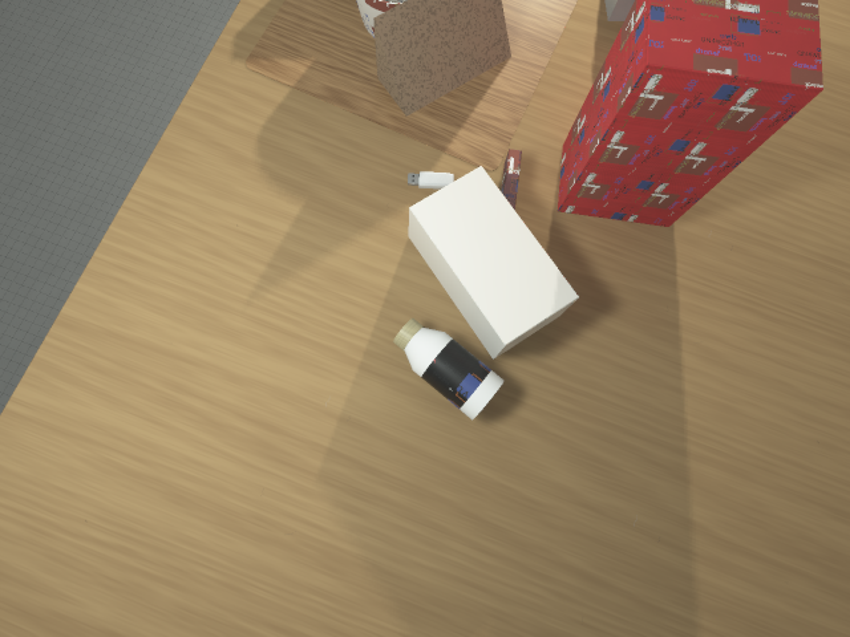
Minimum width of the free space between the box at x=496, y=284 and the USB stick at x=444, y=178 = 2 cm
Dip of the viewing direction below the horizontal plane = 75 deg
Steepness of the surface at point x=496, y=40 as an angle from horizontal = 56 deg
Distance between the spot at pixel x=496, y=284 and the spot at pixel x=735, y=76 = 23 cm
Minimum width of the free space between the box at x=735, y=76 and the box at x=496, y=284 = 7 cm
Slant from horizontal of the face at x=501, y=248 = 0 deg
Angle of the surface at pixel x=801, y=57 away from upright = 90 deg
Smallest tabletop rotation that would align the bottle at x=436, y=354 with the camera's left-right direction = 40 deg
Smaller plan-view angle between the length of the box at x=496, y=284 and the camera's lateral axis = 57 deg
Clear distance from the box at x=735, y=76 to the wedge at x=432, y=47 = 12 cm
